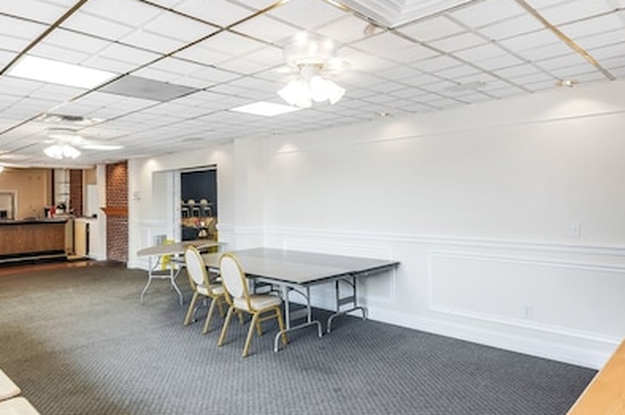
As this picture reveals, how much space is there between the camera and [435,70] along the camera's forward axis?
349 centimetres

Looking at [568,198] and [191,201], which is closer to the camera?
[568,198]

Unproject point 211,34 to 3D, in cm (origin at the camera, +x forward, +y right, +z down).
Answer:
(274, -57, -98)

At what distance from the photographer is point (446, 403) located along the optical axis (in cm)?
316

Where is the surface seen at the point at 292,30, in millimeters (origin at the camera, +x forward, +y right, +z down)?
(2676, -106, -977)

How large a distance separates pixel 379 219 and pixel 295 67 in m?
2.65

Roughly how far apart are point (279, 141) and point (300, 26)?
4.15 metres

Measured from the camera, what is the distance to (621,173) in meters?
3.77

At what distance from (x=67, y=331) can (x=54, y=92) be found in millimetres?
2669

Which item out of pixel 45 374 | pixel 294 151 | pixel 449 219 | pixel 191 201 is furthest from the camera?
pixel 191 201

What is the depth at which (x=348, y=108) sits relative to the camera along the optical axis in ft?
15.9

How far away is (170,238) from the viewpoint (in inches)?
366

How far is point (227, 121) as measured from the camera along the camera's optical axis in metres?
5.41

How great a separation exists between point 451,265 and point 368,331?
1166 mm

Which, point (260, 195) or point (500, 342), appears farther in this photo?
point (260, 195)

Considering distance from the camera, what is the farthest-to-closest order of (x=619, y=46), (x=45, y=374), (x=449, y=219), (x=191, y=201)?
(x=191, y=201) → (x=449, y=219) → (x=45, y=374) → (x=619, y=46)

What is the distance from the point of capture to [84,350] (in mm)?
4421

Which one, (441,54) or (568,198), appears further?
(568,198)

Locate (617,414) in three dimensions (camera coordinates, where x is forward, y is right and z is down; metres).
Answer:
(1.43, 1.02, 0.69)

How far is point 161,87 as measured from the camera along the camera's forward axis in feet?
12.9

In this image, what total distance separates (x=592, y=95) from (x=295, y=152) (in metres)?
3.69

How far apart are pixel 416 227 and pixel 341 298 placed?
55.8 inches

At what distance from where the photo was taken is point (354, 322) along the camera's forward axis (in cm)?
535
